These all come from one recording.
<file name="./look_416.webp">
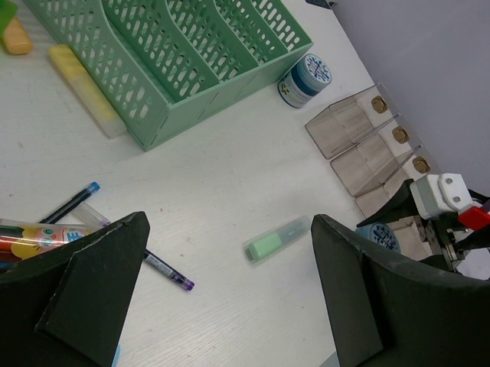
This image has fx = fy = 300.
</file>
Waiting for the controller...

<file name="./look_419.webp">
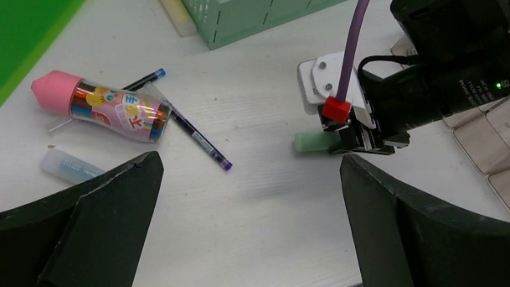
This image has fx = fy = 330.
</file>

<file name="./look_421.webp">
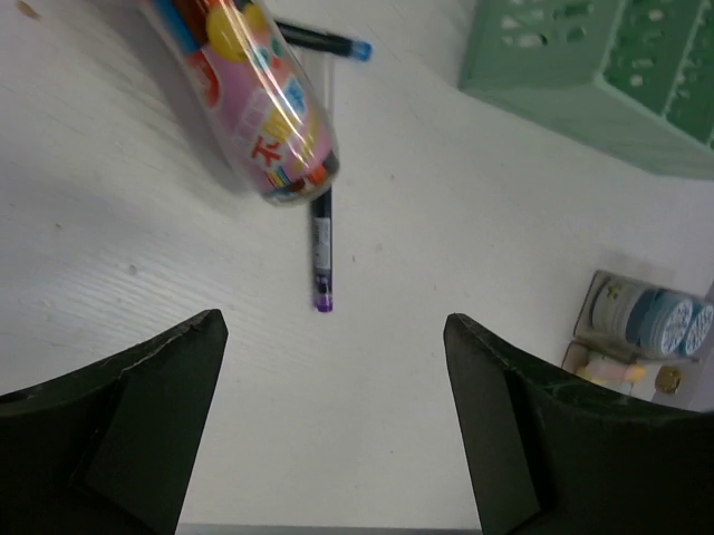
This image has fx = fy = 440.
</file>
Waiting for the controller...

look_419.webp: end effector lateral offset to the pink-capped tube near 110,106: 15 centimeters left
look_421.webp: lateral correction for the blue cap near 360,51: Right
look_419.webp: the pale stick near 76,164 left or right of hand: Left
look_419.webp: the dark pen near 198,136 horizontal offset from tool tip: 7 centimeters left
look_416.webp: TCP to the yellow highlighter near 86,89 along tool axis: 21 centimeters
